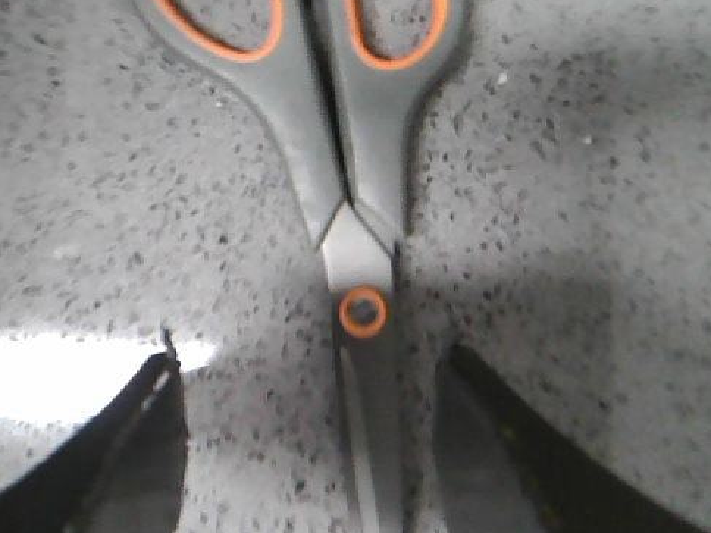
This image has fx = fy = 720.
1. distance left right from fingers to the scissors? In meters, please. Leave out the unit. Positive means right.
0.008
2. Please estimate how far the scissors lies ahead of the gripper tips along its pointing axis. In meters, please. Leave out the unit.
0.065
3. What vertical offset, in the gripper frame, lies between the scissors and the gripper's approach axis? In meters, please. Leave out the unit. Positive means down.
-0.029
